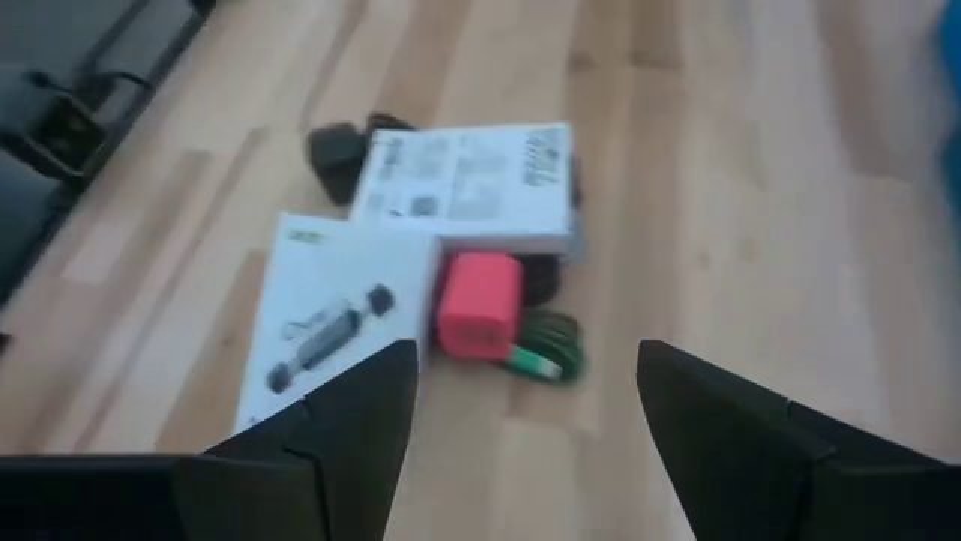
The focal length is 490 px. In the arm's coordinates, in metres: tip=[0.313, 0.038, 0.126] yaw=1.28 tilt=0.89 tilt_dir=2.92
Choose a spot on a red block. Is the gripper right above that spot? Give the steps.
Red block: pixel (479, 305)
Spot straight below the gripper: (531, 464)
Gap right in the picture ≈ -0.021 m
Gap up in the picture ≈ 0.059 m
Picture right, in the arm's axes = (cos(yaw), sin(yaw)) = (cos(1.28), sin(1.28)) = (0.287, 0.958)
Picture up, in the arm's axes = (-sin(yaw), cos(yaw)) = (-0.958, 0.287)
Move = gap right × picture right + gap up × picture up = -0.021 × (0.287, 0.958) + 0.059 × (-0.958, 0.287) = (-0.063, -0.003) m
New position = tip + move = (0.313, 0.038) + (-0.063, -0.003) = (0.250, 0.035) m
Distance to move = √((-0.063)² + (-0.003)²) = 0.063 m
Lined up (within 0.02 m)? 0.063 ≥ 0.02, so no
